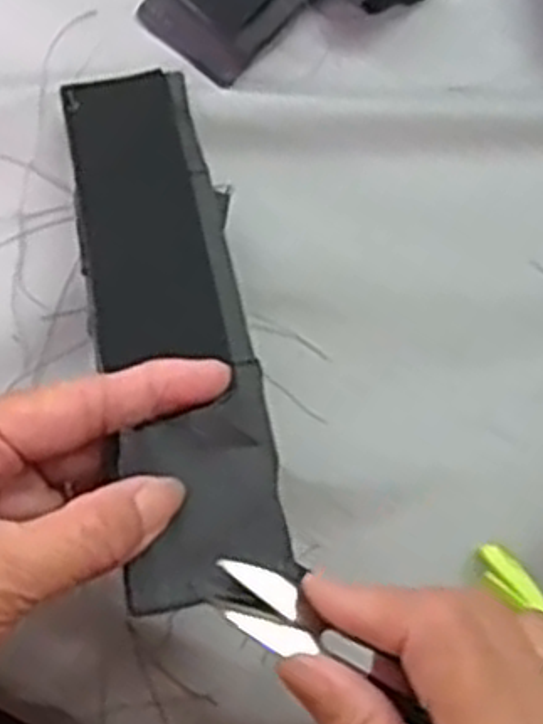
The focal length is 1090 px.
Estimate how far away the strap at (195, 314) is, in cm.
34.0
